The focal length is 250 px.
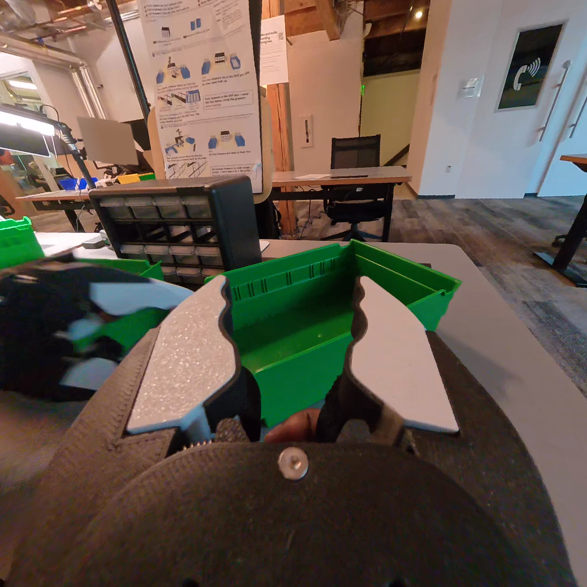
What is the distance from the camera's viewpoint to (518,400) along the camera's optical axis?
27.8cm

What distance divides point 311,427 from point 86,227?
14.073 feet

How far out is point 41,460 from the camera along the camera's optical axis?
0.254 m

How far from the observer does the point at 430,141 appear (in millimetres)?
3835

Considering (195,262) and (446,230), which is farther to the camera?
(446,230)

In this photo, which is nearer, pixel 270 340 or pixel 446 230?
pixel 270 340

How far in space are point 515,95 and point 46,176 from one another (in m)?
8.140

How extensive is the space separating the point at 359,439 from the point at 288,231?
10.149 feet

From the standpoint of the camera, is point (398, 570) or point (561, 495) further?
point (561, 495)

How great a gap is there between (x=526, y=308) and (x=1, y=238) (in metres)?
2.447

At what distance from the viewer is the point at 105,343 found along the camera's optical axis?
9.04 inches

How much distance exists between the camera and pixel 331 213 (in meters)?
2.139

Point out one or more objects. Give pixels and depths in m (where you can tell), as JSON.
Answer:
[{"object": "grey table", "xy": [495, 333], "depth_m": 0.371}, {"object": "empty green drawer bin", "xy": [295, 346]}, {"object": "black cabinet", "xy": [235, 222], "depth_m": 0.473}]

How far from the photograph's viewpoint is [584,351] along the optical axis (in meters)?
1.224

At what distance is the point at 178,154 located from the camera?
2.094 ft

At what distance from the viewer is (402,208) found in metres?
3.886

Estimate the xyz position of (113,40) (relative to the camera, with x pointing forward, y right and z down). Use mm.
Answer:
(4155, -3041, -4264)

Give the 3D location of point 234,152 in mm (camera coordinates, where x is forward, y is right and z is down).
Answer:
(595, -144, -342)
